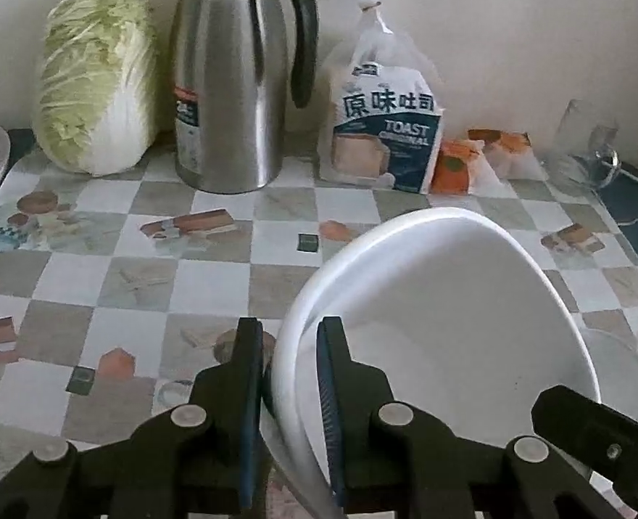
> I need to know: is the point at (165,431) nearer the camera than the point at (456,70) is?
yep
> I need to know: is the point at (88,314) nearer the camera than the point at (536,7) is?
yep
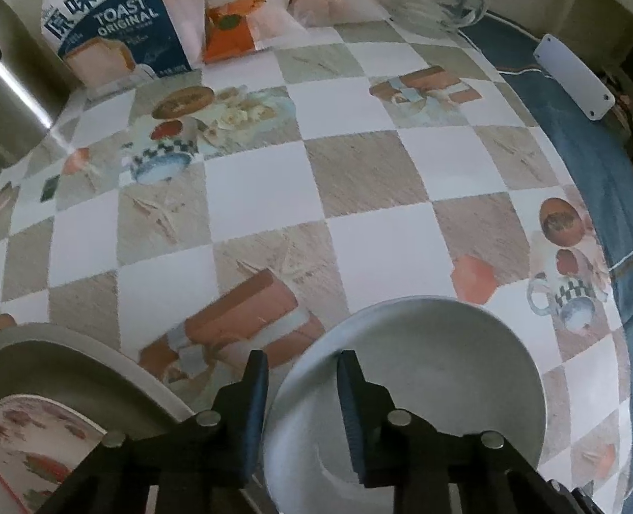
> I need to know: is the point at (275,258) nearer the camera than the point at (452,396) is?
nope
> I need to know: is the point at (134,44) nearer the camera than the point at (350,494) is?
nope
